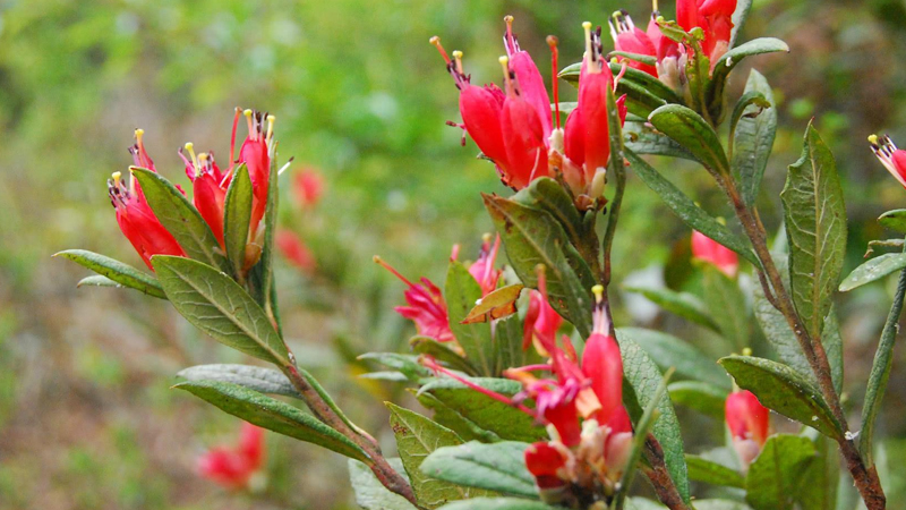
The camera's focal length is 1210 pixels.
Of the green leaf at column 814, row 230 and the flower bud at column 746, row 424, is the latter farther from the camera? yes
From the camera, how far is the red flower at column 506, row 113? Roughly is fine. 23cm
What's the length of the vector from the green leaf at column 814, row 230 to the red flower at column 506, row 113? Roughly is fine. 6cm
